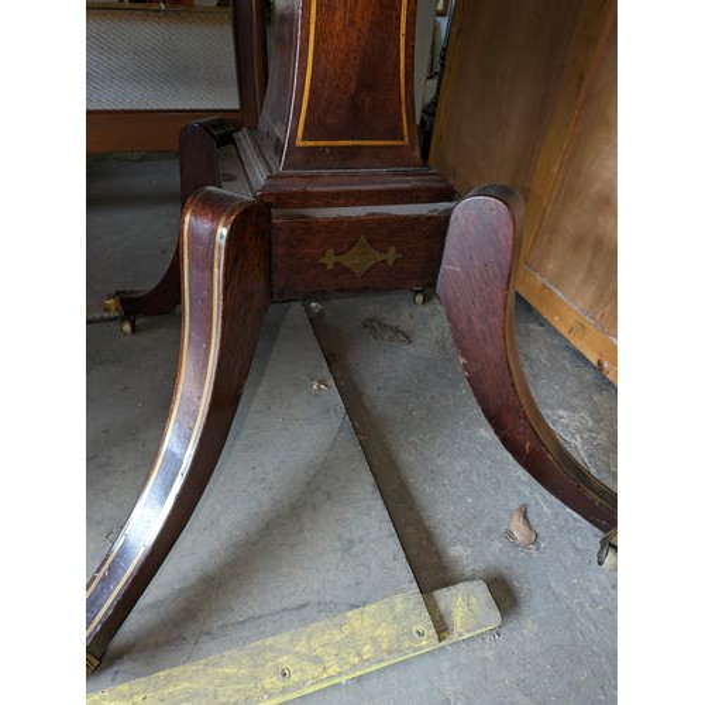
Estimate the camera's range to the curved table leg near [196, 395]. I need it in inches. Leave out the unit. 31.1
